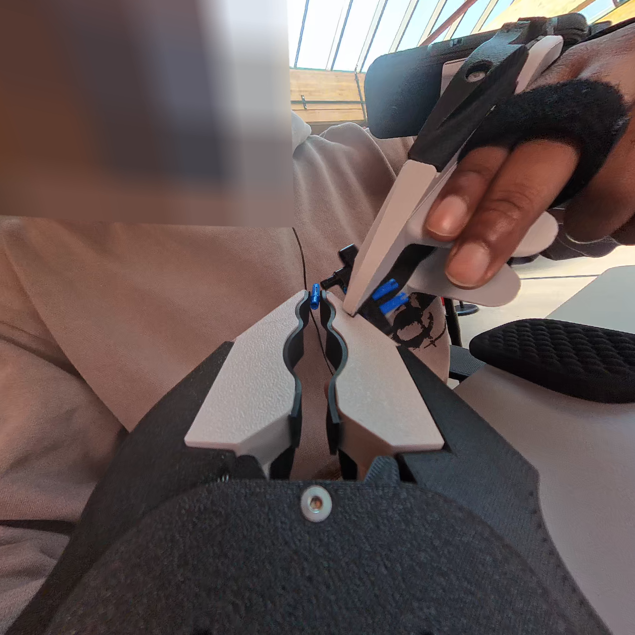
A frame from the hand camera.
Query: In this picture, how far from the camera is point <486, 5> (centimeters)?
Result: 438.9 centimeters.
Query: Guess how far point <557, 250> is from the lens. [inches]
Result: 7.7 inches.
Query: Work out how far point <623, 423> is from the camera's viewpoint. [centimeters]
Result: 21.8 centimeters.
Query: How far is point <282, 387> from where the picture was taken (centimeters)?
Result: 7.8 centimeters.
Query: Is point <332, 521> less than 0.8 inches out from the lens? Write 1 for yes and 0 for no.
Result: 0
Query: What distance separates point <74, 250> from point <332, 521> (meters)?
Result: 0.270 meters.
